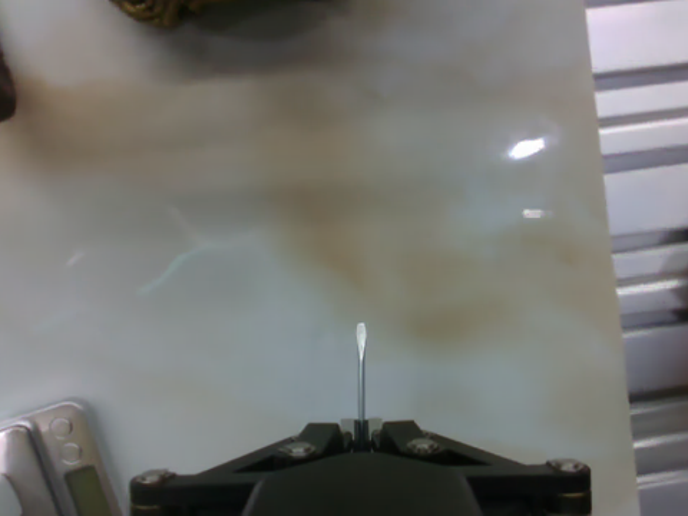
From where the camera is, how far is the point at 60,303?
0.305 meters

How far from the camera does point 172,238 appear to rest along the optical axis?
306 millimetres

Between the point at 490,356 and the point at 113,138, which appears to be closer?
the point at 113,138

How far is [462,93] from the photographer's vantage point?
308 millimetres

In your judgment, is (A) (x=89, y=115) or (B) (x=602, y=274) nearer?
(A) (x=89, y=115)

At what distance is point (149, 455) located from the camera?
0.314 meters

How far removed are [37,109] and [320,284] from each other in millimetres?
149

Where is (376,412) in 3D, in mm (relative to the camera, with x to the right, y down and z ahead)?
(16, 76, 319)

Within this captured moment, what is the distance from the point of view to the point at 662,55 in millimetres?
313

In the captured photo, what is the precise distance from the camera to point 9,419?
1.007 feet

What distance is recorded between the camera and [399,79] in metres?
0.305

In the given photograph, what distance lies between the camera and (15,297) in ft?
0.997

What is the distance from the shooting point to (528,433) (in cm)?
32.5

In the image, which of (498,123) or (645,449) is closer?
(498,123)

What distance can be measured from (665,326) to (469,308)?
0.342ft

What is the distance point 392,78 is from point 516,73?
6.1 cm

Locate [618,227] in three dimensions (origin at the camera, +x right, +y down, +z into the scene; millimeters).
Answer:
(138, -15, 321)

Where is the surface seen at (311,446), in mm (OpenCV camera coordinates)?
(-7, 38, 133)

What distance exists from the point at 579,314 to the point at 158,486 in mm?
257

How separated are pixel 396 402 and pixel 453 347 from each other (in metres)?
0.039

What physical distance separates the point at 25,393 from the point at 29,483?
40 millimetres
